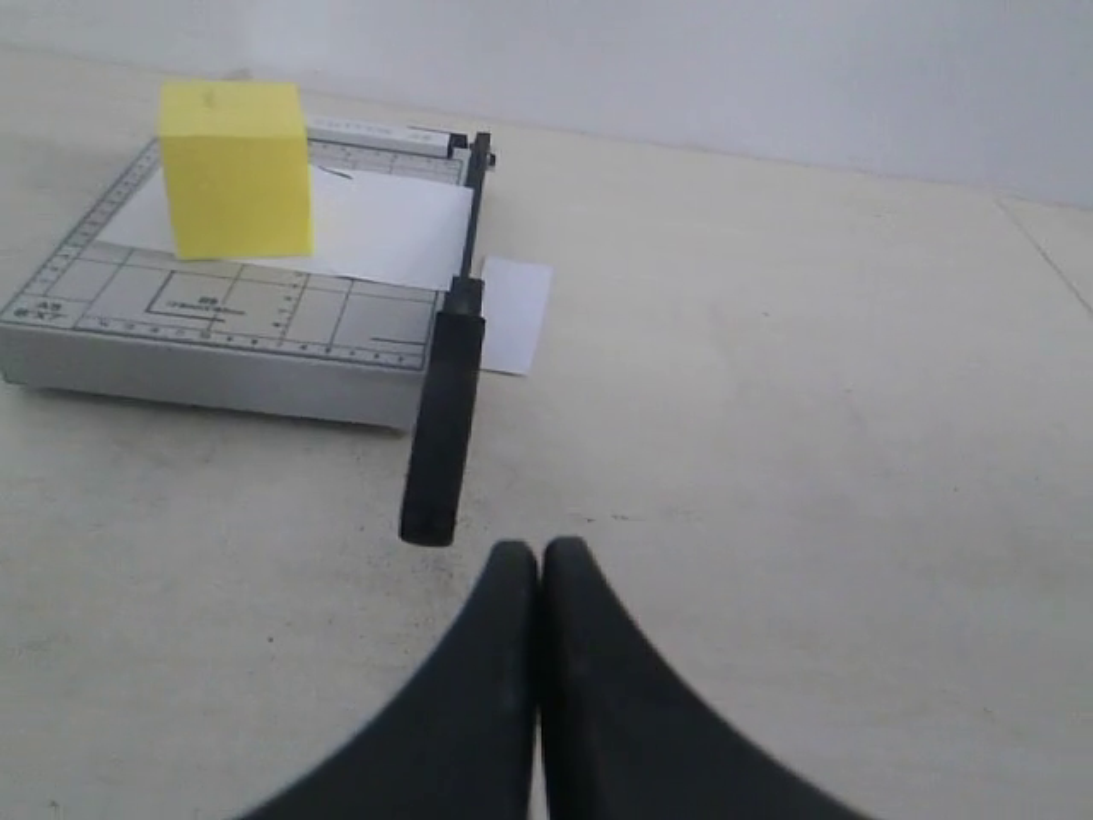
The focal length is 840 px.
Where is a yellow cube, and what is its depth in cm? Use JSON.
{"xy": [233, 137], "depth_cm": 35.9}
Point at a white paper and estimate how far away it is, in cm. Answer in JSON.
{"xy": [388, 229], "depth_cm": 43.2}
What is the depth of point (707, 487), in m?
0.373
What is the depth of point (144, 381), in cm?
35.4
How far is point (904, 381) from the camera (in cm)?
45.3
